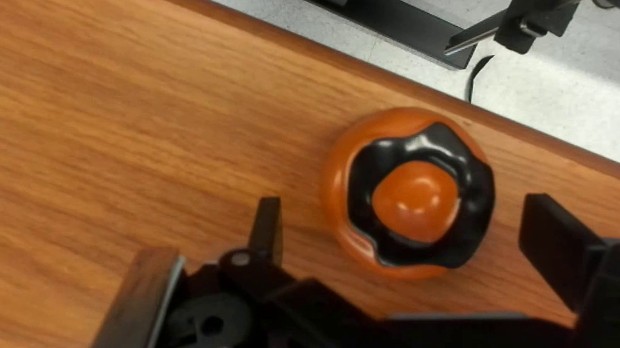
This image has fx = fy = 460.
how far away is the donut at (x=409, y=194) from the camera in this shot
=> That's 0.169 m.
What's the length of the vector from the counter at (x=110, y=95) to the donut at (x=409, y=194)?
=> Approximately 0.124 m.
Could you estimate how far the counter at (x=110, y=95) is from the camera?
=> Maybe 0.187 m.
Camera-wise, the surface at (x=287, y=1) or the surface at (x=318, y=203), which is closer?
=> The surface at (x=318, y=203) sits closer.
the surface at (x=203, y=187) further than 0.08 m from cam
=> yes
